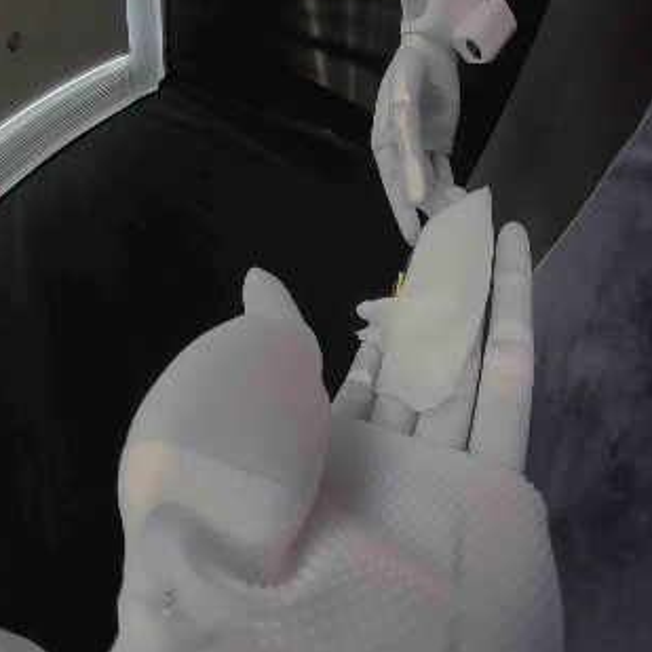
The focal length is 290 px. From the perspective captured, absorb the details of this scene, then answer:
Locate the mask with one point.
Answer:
(442, 285)

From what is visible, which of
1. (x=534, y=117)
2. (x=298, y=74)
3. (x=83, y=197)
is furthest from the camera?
(x=298, y=74)

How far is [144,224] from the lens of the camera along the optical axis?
2.658 ft

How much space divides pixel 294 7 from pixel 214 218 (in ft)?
2.416

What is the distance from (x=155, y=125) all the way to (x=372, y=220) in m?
1.009

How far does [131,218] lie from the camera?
80.3 centimetres

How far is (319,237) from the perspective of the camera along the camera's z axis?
97.1cm

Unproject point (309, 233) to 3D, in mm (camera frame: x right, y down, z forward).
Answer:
(-57, -257, 967)

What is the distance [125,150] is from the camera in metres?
0.899

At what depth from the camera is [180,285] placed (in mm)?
775

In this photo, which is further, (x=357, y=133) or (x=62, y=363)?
(x=357, y=133)

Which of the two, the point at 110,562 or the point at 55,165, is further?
the point at 55,165

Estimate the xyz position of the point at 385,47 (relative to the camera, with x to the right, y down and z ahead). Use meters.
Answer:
(0.233, -0.795, 0.825)

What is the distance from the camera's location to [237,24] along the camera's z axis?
893 mm

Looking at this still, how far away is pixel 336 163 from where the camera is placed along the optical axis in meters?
1.128

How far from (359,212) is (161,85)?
1180 millimetres

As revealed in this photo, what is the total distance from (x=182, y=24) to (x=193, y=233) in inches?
37.05

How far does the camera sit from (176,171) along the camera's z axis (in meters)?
0.921
